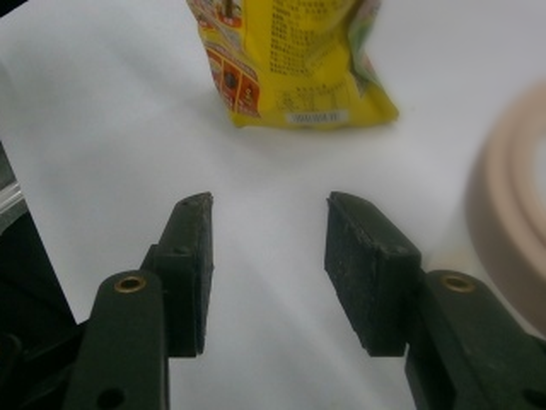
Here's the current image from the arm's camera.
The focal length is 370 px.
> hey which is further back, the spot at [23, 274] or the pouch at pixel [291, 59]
the spot at [23, 274]
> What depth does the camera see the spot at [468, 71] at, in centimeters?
22.9 centimeters
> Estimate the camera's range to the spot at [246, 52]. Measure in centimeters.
17.9 centimeters
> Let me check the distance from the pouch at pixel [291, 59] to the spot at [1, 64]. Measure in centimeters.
32.9 centimeters
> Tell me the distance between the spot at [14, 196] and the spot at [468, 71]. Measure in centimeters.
132.4 centimeters
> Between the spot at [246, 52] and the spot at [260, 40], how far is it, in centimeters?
1.3 centimeters
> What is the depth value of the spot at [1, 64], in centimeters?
33.7 centimeters
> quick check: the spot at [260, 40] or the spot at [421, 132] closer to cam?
the spot at [260, 40]
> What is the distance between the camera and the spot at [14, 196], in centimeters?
113.9 centimeters
